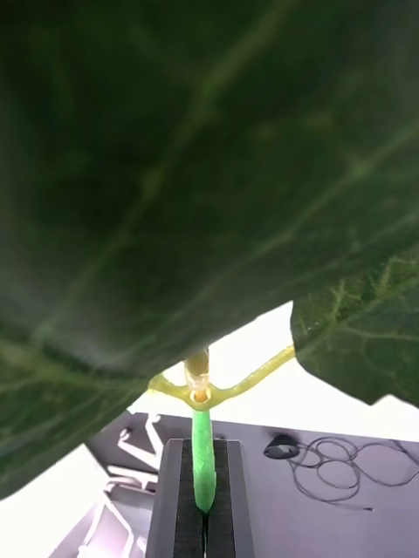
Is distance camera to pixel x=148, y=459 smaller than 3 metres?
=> yep
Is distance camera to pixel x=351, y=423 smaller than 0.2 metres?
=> nope
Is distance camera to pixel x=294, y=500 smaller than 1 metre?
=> nope
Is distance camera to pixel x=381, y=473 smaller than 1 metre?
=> nope
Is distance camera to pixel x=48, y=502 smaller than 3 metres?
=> yep
